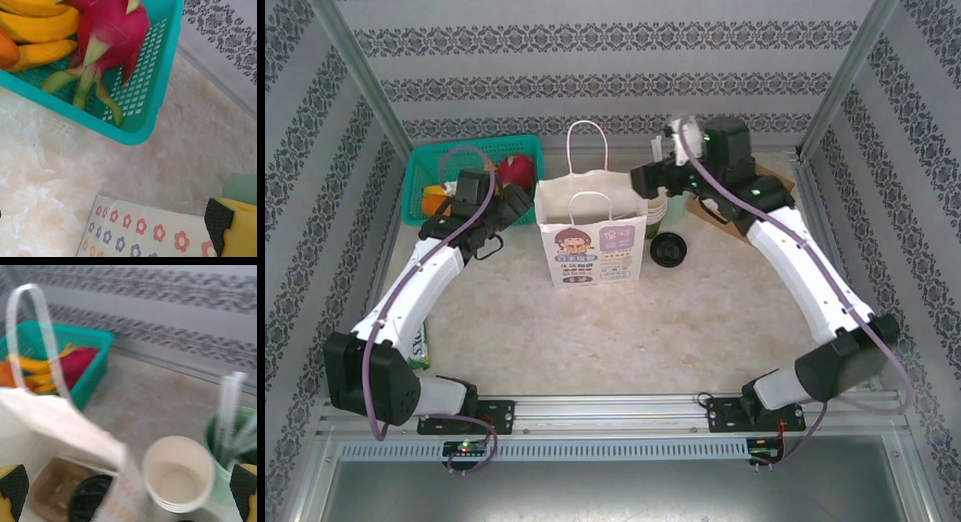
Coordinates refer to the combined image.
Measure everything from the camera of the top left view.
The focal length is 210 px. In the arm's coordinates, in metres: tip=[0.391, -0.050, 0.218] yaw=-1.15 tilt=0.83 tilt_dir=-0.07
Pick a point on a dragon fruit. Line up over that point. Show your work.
Dragon fruit: at (104, 32)
Spot straight below the gripper: (29, 191)
Gap right in the image ≈ 0.055 m
Gap up in the image ≈ 0.187 m
Image right, in the arm's axes = (cos(yaw), sin(yaw)) = (cos(-1.15), sin(-1.15)) = (0.408, -0.913)
Image up, in the arm's axes = (-sin(yaw), cos(yaw)) = (0.913, 0.408)
Move = gap right * image right + gap up * image up = 0.055 * (0.408, -0.913) + 0.187 * (0.913, 0.408) = (0.193, 0.026) m
Target = tip + move = (0.391, -0.050) + (0.193, 0.026) = (0.584, -0.024) m
Distance to move = sqrt(0.193^2 + 0.026^2) = 0.195 m
Lined up before moving (within 0.02 m)? 0.195 >= 0.02, so no
